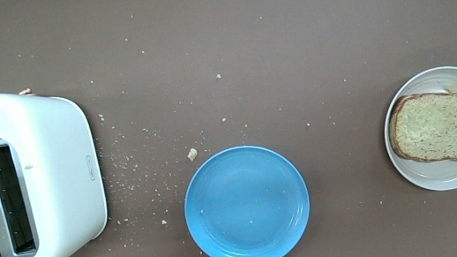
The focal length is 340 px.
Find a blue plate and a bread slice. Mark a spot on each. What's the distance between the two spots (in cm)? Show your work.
Blue plate: pixel (247, 198), depth: about 55.9 cm
Bread slice: pixel (431, 124), depth: about 54.2 cm
Offset in the image plane: about 31.8 cm
Depth offset = 55.9 - 54.2 = 1.7 cm
Straight-line distance = sqrt(offset in the image plane^2 + depth offset^2) = sqrt(31.8^2 + 1.7^2) = 31.8 cm
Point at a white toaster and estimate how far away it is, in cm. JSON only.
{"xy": [29, 147], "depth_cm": 38.5}
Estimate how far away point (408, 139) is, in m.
0.542
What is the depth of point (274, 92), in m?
0.549
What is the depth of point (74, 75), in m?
0.534
